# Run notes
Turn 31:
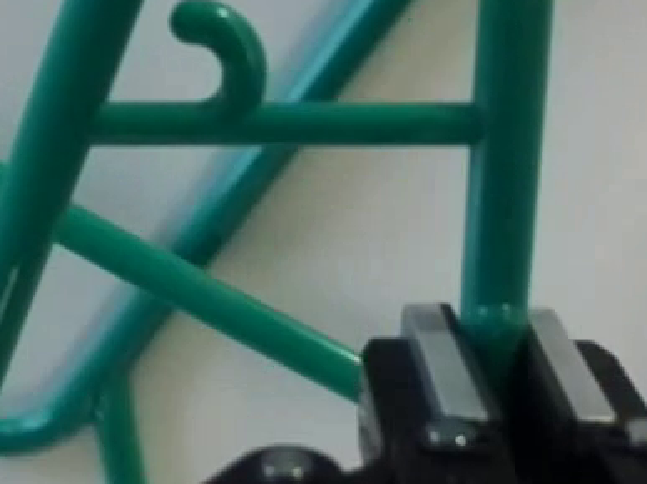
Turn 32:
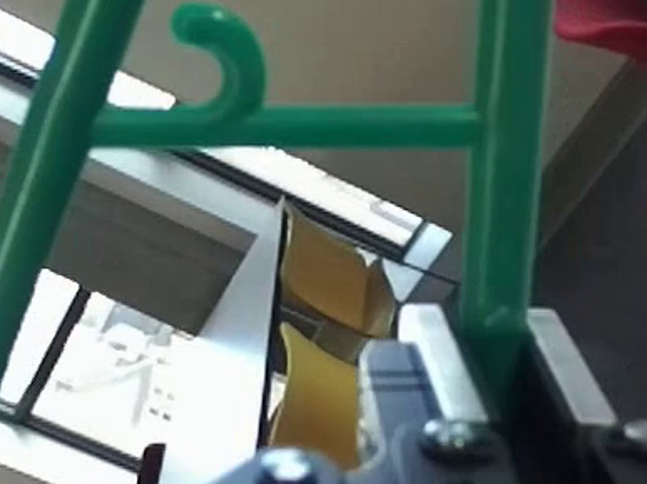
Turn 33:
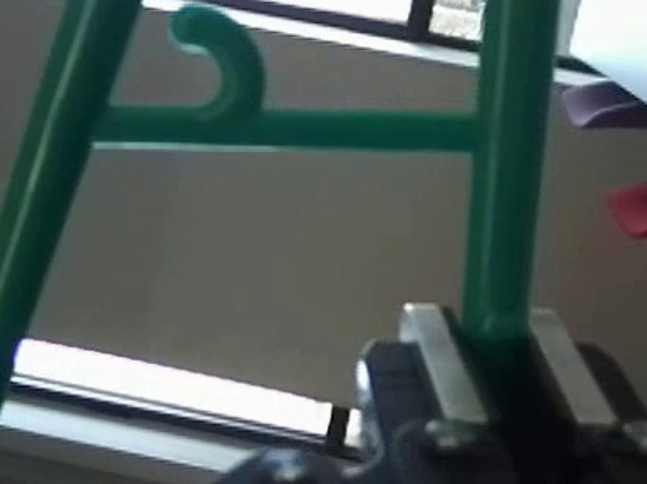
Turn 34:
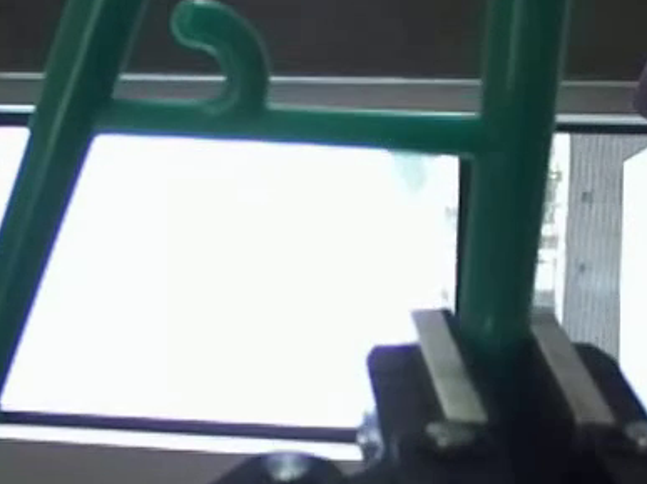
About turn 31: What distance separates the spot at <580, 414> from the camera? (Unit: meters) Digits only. 0.137
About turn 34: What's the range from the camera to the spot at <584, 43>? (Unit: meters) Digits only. 3.240
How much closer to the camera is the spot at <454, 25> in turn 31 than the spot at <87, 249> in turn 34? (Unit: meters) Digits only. 3.435
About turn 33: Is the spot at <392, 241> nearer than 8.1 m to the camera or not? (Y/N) Y
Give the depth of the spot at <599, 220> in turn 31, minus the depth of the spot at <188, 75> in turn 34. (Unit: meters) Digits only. -3.081
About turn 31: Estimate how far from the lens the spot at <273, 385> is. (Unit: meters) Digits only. 0.234
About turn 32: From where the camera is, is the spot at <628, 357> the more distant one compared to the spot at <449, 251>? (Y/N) N
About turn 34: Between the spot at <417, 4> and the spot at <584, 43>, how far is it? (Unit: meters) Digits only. 0.478
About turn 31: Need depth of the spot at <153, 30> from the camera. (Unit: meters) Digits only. 0.223
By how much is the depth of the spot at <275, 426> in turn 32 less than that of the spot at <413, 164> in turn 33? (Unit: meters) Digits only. 1.068
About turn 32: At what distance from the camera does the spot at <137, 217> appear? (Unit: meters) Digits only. 3.864
